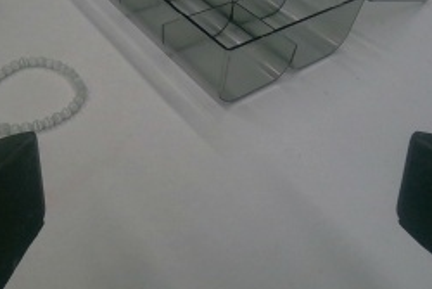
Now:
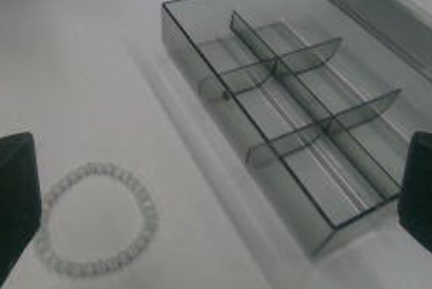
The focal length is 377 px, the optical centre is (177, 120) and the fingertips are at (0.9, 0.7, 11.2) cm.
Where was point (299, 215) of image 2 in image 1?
[214, 75]
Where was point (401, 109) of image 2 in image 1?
[293, 3]
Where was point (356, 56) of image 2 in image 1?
out of view
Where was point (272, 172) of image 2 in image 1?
[191, 51]
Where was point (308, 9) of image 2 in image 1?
out of view
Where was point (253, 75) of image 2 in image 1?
out of view
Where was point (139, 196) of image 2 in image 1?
[70, 77]
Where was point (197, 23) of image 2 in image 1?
out of view
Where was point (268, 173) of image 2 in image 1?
[187, 53]
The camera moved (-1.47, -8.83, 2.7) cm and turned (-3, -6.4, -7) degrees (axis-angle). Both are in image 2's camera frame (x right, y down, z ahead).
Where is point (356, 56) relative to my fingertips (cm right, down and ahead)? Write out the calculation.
Same point in image 1: out of view, so can't triangulate
Depth by eye: about 27.3 cm
Right of the camera: about 13.1 cm
Down from the camera: about -4.7 cm
Offset = (right, down, depth) - fingertips = (13.1, -4.7, 27.3) - (0.9, 0.7, 11.2) = (12.2, -5.4, 16.1) cm
Is that point where the fingertips would close? no
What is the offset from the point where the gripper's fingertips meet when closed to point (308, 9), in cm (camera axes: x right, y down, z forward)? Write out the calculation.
Same point in image 1: out of view, so can't triangulate
Depth by eye: about 30.6 cm
Right of the camera = (x - centre x) * depth / focal length = (308 - 177) * 30.6 / 377 = 10.6 cm
Down from the camera = (y - centre y) * depth / focal length = (9 - 120) * 30.6 / 377 = -9.0 cm
Offset = (right, down, depth) - fingertips = (10.6, -9.0, 30.6) - (0.9, 0.7, 11.2) = (9.7, -9.7, 19.4) cm
Is that point where the fingertips would close? no
